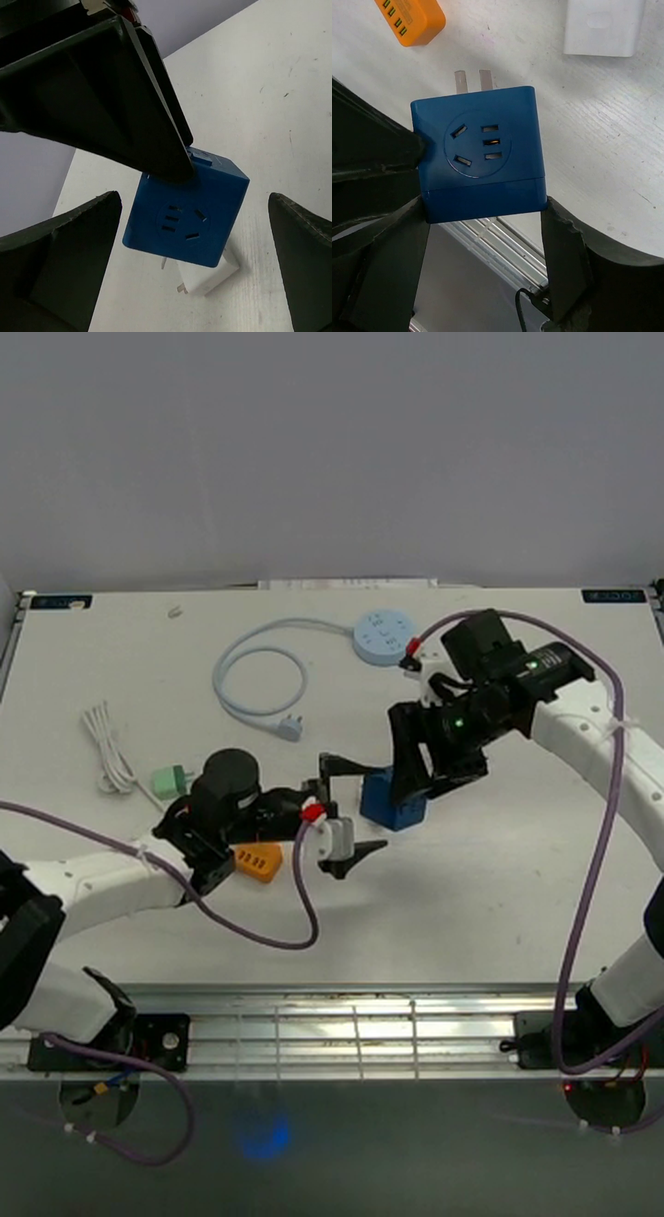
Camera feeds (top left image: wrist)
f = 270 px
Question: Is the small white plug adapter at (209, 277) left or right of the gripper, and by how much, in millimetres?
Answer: right by 12mm

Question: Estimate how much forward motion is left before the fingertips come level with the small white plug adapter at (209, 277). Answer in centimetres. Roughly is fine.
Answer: 1cm

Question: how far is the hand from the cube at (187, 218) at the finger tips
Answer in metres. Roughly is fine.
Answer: 0.01m

